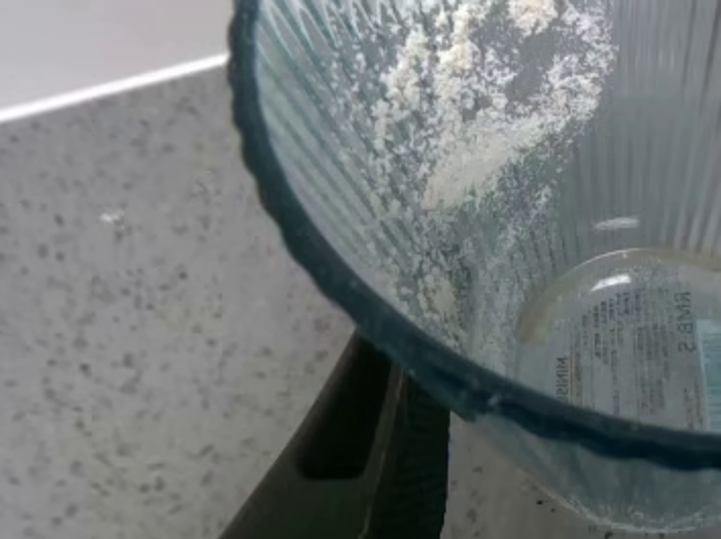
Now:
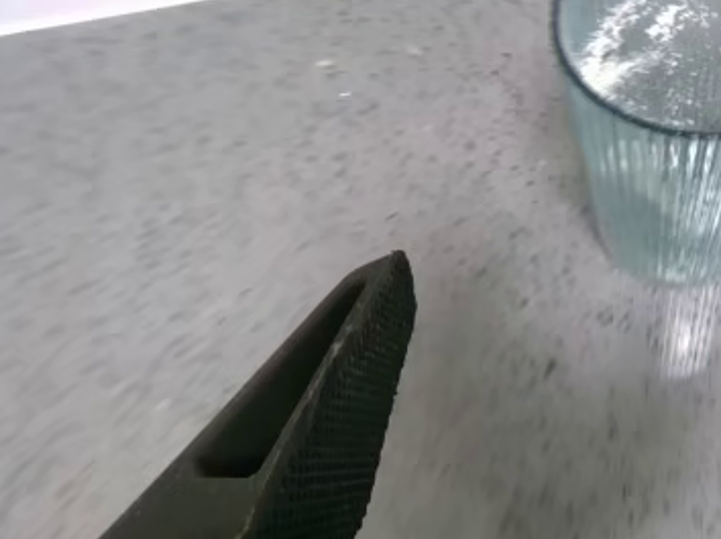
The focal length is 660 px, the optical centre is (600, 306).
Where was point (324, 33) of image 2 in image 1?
[112, 173]
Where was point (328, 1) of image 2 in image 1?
[118, 126]
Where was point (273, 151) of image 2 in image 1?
[30, 360]
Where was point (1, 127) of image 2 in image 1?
out of view
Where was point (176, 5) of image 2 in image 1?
out of view
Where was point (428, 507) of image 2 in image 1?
out of view
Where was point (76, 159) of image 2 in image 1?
out of view
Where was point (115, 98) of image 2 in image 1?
out of view
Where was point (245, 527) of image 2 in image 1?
on the gripper
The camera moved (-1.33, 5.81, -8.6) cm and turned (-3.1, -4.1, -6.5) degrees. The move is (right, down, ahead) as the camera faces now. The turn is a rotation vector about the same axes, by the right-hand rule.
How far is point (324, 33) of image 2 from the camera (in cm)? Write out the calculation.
Match in image 1: (112, 173)
Lens distortion: small
Corrected for the turn = (112, 173) rotated by (3.1, 4.1, 6.5) degrees = (194, 92)
Disparity in x = 194 - 324 = -130 px
Pixels from centre = 194 - 600 = -406 px
Depth = (focal length * move right - pixels from centre * move ahead) / disparity = (660 * (-1.33) - (-406) * (-8.6)) / (-130) = (-877.8 - 3491.6) / (-130) = -4369.4 / (-130) = 33.6 cm
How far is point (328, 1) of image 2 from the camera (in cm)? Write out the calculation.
Match in image 1: (118, 126)
Lens distortion: small
Corrected for the turn = (118, 126) rotated by (3.1, 4.1, 6.5) degrees = (203, 47)
Disparity in x = 203 - 328 = -125 px
Pixels from centre = 203 - 600 = -397 px
Depth = (focal length * move right - pixels from centre * move ahead) / disparity = (660 * (-1.33) - (-397) * (-8.6)) / (-125) = (-877.8 - 3414.2) / (-125) = -4292 / (-125) = 34.3 cm
